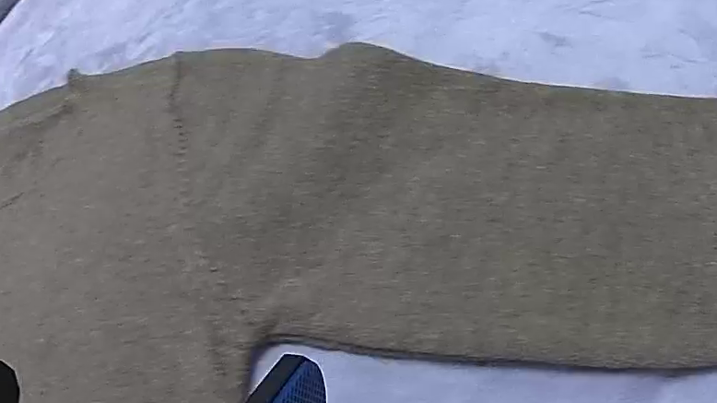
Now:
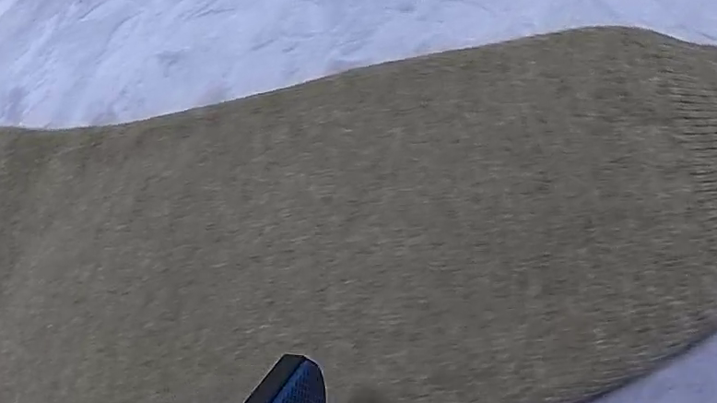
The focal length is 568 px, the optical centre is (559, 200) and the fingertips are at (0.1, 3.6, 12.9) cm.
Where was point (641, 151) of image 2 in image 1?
out of view
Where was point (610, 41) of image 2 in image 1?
out of view
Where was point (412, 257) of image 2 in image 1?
out of view
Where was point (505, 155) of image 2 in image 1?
out of view
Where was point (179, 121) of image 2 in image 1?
[591, 96]
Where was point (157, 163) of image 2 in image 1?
[572, 124]
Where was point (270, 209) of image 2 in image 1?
[699, 183]
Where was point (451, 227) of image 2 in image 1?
out of view
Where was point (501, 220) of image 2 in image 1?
out of view
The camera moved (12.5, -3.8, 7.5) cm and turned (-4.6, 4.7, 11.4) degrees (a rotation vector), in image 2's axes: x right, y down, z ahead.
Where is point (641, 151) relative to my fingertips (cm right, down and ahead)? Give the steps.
Match in image 1: out of view, so can't triangulate
Depth ≈ 15.9 cm
Right of the camera = (x − centre x) × depth ÷ focal length = (641 − 559) × 15.9 ÷ 568 = 2.3 cm
Down from the camera = (y − centre y) × depth ÷ focal length = (151 − 200) × 15.9 ÷ 568 = -1.4 cm
Offset = (right, down, depth) − fingertips = (2.3, -1.4, 15.9) − (0.1, 3.6, 12.9) = (2.2, -5.0, 3.0) cm
Between the fingers? no
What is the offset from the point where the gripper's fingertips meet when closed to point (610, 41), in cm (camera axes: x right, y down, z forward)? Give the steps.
Match in image 1: out of view, so can't triangulate
Depth ≈ 17.8 cm
Right of the camera = (x − centre x) × depth ÷ focal length = (610 − 559) × 17.8 ÷ 568 = 1.6 cm
Down from the camera = (y − centre y) × depth ÷ focal length = (41 − 200) × 17.8 ÷ 568 = -5.0 cm
Offset = (right, down, depth) − fingertips = (1.6, -5.0, 17.8) − (0.1, 3.6, 12.9) = (1.5, -8.6, 4.9) cm
Between the fingers? no
